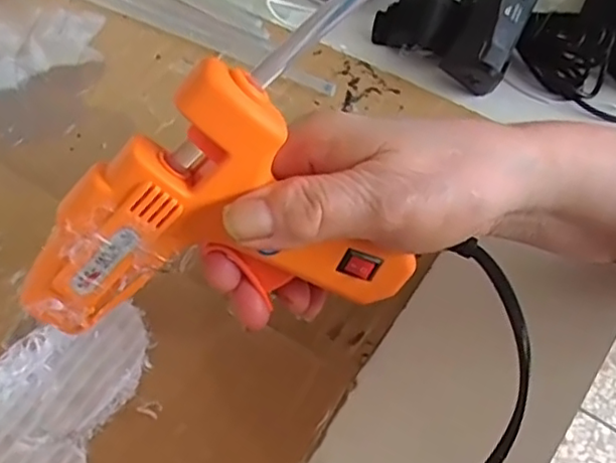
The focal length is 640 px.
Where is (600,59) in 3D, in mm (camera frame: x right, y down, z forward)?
(180, -106, 396)

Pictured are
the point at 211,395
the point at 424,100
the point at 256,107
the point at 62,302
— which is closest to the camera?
the point at 256,107

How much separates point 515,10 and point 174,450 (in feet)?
1.021

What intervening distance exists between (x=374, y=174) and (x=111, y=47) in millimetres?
268

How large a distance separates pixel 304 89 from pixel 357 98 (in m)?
0.033

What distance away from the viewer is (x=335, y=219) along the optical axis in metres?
0.208

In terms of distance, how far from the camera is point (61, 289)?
222 mm

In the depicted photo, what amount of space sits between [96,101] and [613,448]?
1.043 meters

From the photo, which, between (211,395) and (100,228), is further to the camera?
(211,395)

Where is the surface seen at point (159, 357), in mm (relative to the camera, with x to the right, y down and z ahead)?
(-64, 54, 276)

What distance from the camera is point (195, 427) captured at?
26.1cm

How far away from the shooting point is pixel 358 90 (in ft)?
1.298

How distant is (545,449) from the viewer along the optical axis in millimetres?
277

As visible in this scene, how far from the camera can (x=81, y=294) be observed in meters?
0.222

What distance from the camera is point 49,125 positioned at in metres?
0.366

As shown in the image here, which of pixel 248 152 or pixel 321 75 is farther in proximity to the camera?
pixel 321 75

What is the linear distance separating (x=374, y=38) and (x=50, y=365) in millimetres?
294

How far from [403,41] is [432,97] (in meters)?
0.055

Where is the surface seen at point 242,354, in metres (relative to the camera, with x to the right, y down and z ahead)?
(-0.029, 0.054, 0.281)

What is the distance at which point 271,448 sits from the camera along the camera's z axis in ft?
0.855

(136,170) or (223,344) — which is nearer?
(136,170)

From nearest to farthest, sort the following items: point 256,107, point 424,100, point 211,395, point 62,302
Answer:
point 256,107, point 62,302, point 211,395, point 424,100

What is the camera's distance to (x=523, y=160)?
23.2cm
